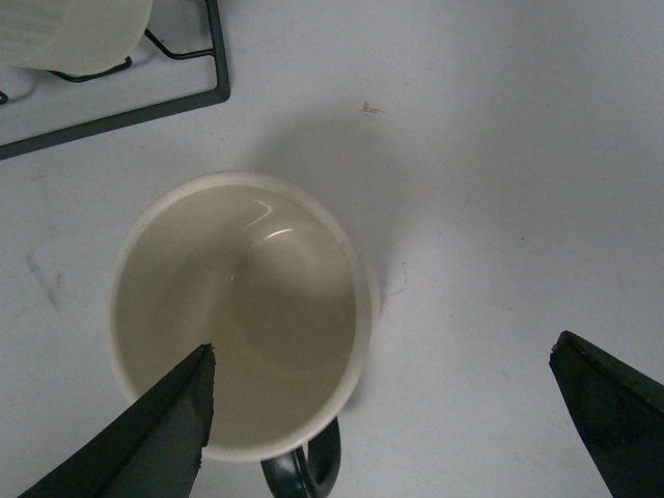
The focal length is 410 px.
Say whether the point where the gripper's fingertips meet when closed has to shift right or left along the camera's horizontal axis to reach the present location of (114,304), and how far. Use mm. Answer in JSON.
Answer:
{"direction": "left", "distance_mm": 85}

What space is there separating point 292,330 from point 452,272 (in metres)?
0.089

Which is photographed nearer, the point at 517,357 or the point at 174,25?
the point at 517,357

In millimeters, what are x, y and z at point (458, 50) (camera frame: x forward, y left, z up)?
(215, -66, 107)

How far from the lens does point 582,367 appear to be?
0.289 ft

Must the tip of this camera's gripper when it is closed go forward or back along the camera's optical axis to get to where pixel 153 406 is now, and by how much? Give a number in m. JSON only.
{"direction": "back", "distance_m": 0.024}

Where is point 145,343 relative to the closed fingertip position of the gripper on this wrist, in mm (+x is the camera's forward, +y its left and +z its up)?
(53, 78, -11)

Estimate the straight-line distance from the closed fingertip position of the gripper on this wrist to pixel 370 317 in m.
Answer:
0.030

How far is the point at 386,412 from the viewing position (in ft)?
0.685

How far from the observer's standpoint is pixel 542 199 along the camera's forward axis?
203mm

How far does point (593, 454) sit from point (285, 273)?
0.162 m

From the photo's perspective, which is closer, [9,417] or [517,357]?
[517,357]

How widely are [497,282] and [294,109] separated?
0.466ft

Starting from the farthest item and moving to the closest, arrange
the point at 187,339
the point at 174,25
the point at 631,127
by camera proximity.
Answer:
the point at 174,25
the point at 631,127
the point at 187,339

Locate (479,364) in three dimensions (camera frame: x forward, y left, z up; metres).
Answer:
(0.202, -0.072, -0.054)

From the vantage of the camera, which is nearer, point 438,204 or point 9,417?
point 438,204

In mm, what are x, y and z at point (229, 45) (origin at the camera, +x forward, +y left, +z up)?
(239, 60, 122)

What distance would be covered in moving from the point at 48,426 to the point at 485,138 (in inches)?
11.64

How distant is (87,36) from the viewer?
155mm

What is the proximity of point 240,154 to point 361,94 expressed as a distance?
0.075 m

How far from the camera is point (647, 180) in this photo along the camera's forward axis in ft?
0.640

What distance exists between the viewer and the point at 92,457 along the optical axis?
65mm

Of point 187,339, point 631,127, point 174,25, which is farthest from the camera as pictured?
point 174,25

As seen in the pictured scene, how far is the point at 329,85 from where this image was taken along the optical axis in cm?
22.6

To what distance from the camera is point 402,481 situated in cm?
20.5

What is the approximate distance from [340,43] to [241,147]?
0.262 ft

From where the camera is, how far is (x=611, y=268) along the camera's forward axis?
0.195 meters
